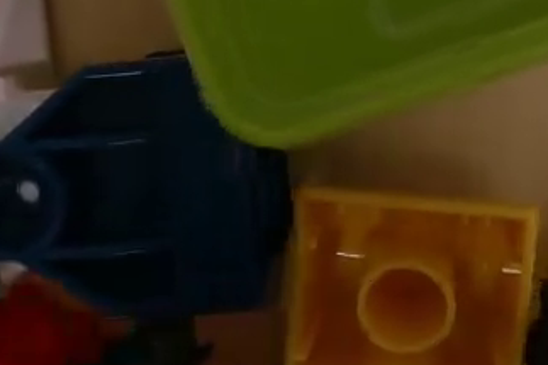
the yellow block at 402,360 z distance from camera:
8.7 centimetres
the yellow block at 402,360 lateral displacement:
right by 0.5 centimetres
